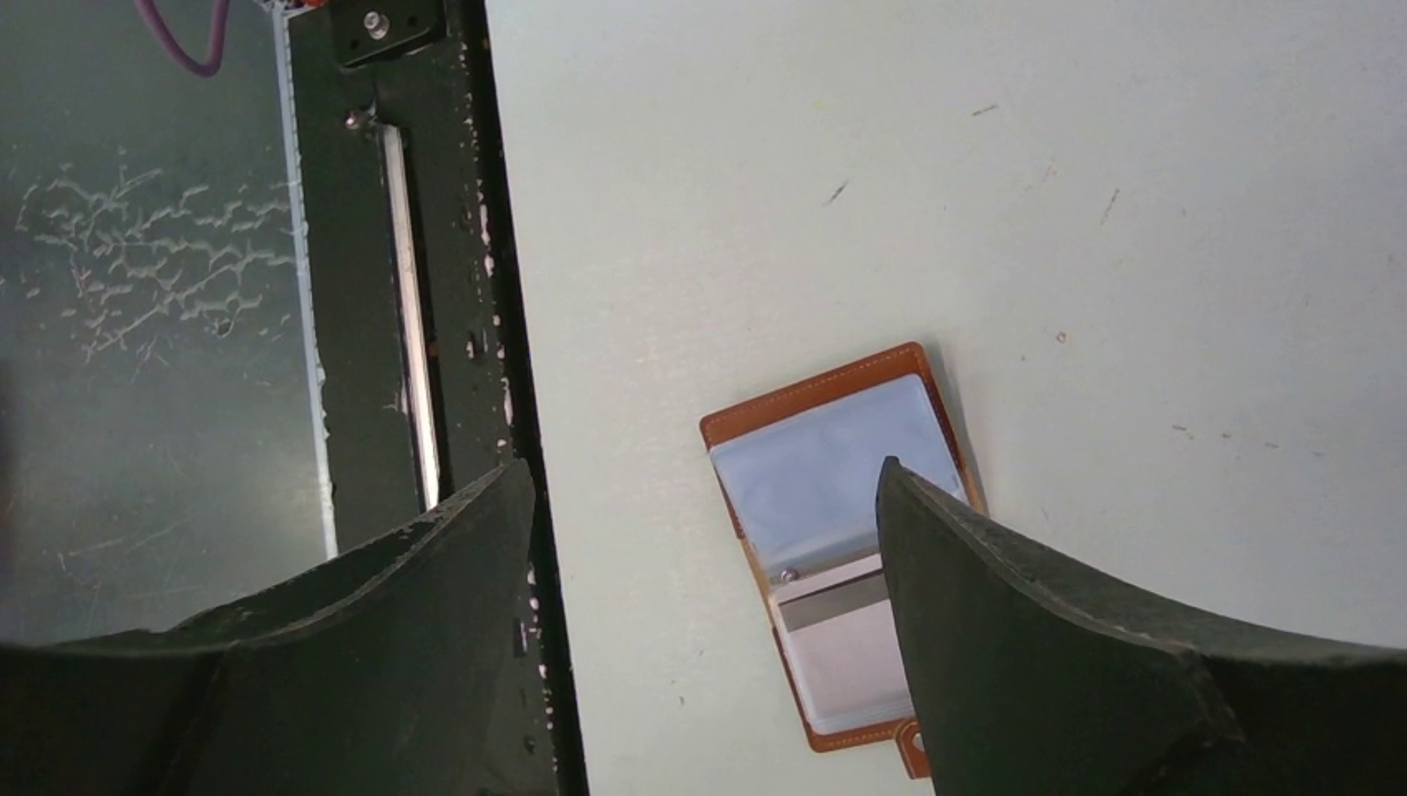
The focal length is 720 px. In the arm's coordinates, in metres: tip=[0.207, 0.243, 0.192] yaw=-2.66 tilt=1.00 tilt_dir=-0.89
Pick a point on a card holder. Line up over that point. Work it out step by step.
Card holder: at (830, 481)
Where the gripper would land: (814, 467)
Error right in the image ≈ 0.006 m
Error up in the image ≈ -0.005 m
Image right, in the arm's axes = (cos(yaw), sin(yaw)) = (cos(-2.66), sin(-2.66)) = (-0.886, -0.463)
Image up, in the arm's axes = (-sin(yaw), cos(yaw)) = (0.463, -0.886)
Move = error right × image right + error up × image up = 0.006 × (-0.886, -0.463) + (-0.005) × (0.463, -0.886) = (-0.008, 0.002) m
Goal = tip + move = (0.207, 0.243) + (-0.008, 0.002) = (0.199, 0.245) m
Distance to move = √((-0.008)² + 0.002²) = 0.008 m
Already lined up (within 0.02 m)? 0.008 < 0.02, so yes
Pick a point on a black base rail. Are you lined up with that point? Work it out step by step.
Black base rail: at (415, 332)
Where the gripper would land: (814, 467)
Error right in the image ≈ -0.219 m
Error up in the image ≈ 0.071 m
Image right, in the arm's axes = (cos(yaw), sin(yaw)) = (cos(-2.66), sin(-2.66)) = (-0.886, -0.463)
Image up, in the arm's axes = (-sin(yaw), cos(yaw)) = (0.463, -0.886)
Move = error right × image right + error up × image up = -0.219 × (-0.886, -0.463) + 0.071 × (0.463, -0.886) = (0.227, 0.038) m
Goal = tip + move = (0.207, 0.243) + (0.227, 0.038) = (0.434, 0.281) m
Distance to move = √(0.227² + 0.038²) = 0.230 m
Lined up (within 0.02 m)? 0.230 ≥ 0.02, so no
